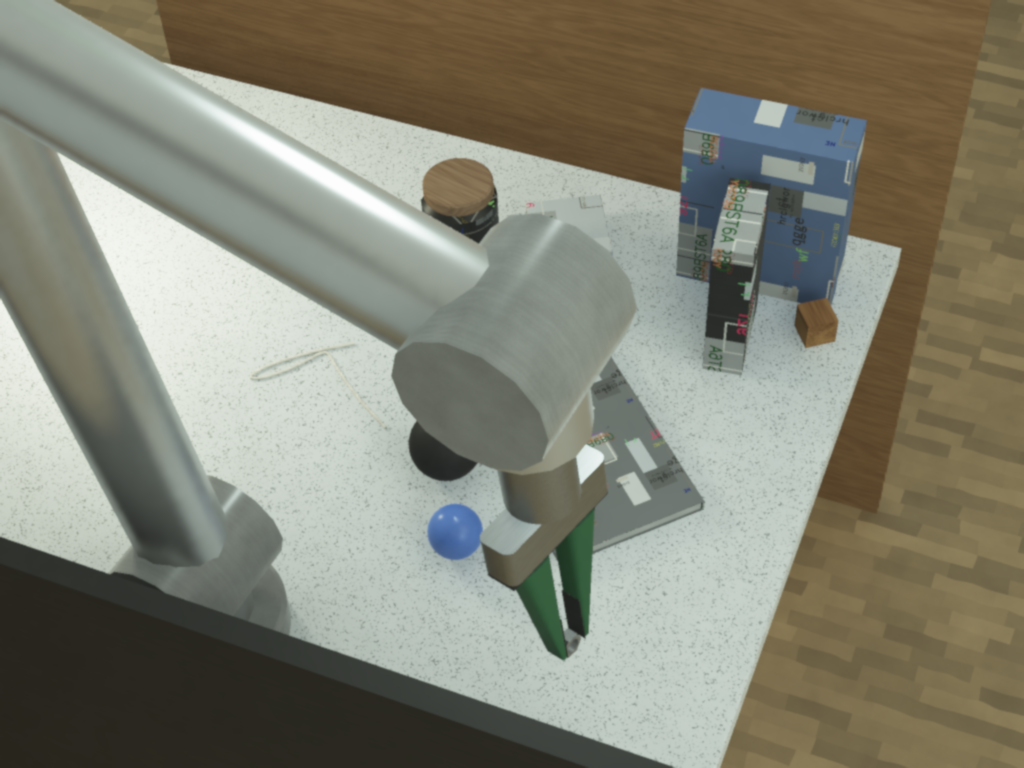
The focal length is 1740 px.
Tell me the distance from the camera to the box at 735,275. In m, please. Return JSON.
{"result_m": 1.53}

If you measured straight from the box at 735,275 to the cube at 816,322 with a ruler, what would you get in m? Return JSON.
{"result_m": 0.14}

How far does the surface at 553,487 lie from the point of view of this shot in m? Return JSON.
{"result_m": 1.03}

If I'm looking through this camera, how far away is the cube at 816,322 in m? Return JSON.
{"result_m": 1.63}

